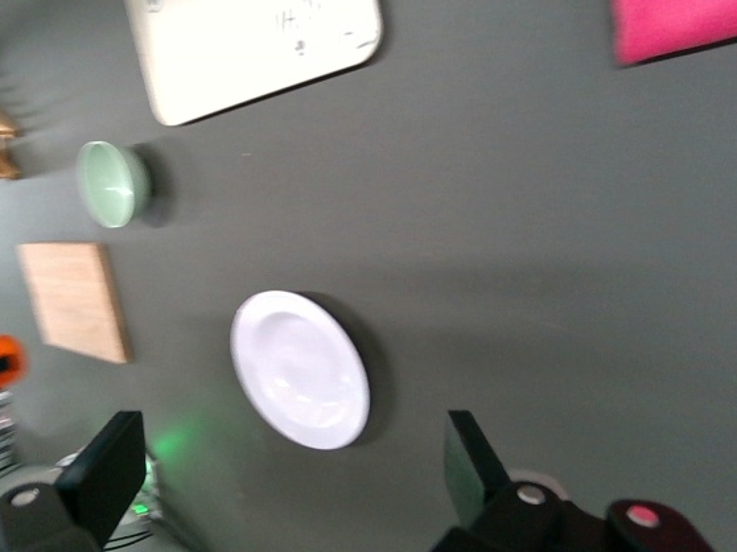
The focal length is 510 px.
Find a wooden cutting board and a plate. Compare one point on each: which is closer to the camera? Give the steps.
Wooden cutting board: at (66, 275), depth ~ 105.1 cm
Plate: at (297, 363), depth ~ 68.3 cm
Compare the depths: 68.3 < 105.1
Closer: plate
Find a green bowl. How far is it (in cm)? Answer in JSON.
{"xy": [112, 176], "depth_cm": 81.3}
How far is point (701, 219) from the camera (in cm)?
38.6
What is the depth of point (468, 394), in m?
0.552
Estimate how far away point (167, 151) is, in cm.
75.9
